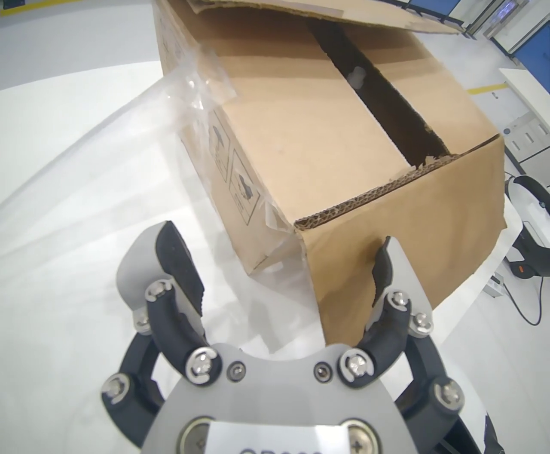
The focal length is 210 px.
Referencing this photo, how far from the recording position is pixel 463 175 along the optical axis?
0.543 ft

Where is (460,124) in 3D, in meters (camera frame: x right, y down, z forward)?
(0.182, -0.105, 0.196)

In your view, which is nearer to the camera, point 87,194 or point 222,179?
point 222,179

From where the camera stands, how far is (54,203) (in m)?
0.211

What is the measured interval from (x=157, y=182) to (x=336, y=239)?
0.242m

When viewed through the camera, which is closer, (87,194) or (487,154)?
(487,154)

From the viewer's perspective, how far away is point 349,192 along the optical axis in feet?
0.372

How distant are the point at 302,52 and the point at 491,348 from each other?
1.745m

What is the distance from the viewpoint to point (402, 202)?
12.7 cm

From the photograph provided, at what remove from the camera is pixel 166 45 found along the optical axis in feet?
0.538

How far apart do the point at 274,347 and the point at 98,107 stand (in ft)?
1.262

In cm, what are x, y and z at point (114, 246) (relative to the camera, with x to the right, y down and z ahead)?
(-18.0, 2.1, 21.4)

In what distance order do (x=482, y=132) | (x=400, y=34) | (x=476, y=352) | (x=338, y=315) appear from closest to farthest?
(x=338, y=315) < (x=482, y=132) < (x=400, y=34) < (x=476, y=352)

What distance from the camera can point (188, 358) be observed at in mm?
63

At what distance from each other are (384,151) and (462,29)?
5.728 metres

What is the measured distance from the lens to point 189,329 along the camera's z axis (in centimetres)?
7.3

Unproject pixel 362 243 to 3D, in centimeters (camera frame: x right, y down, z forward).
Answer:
(4.6, 1.0, 11.6)

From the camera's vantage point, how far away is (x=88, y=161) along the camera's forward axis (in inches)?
9.32

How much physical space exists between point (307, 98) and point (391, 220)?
9.5 centimetres

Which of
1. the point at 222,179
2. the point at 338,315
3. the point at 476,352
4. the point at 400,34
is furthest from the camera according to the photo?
the point at 476,352

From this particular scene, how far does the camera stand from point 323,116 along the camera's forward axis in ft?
0.426

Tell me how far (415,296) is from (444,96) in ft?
0.803
